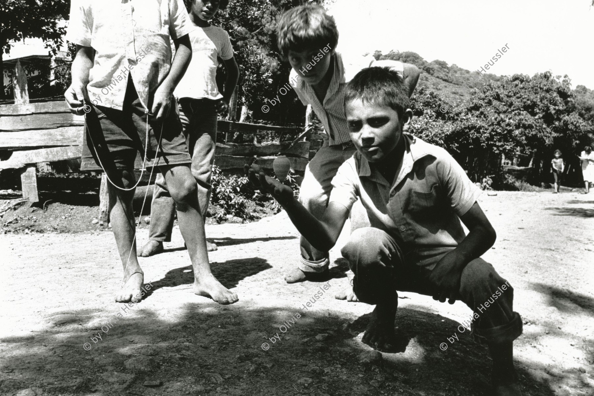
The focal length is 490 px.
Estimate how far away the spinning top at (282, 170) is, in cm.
202.0
